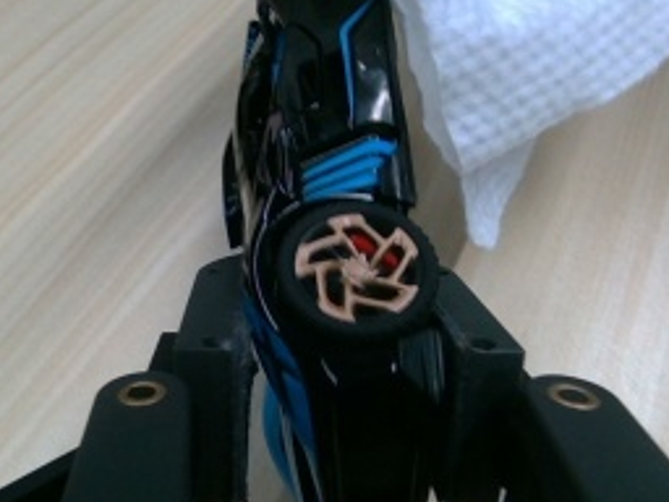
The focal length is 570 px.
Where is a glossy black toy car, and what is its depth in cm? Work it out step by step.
Pixel: (343, 273)
Edge pixels: (245, 280), (430, 246)
Span in the image = √((430 − 245)² + (280 − 246)²) = 188 px
True span ≈ 2.8 cm
Depth = focal length × true span ÷ span in the image = 570 × 2.8 ÷ 188 = 8.5 cm
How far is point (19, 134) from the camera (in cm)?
19.7
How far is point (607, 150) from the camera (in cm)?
16.9
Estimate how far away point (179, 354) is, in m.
0.076
